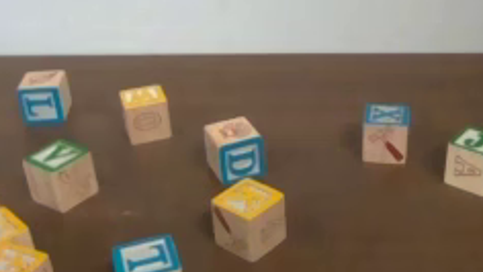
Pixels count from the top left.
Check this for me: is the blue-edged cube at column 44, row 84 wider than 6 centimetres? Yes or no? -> No
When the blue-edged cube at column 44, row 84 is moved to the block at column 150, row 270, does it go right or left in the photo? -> right
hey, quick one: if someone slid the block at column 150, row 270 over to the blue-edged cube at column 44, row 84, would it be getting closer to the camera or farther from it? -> farther
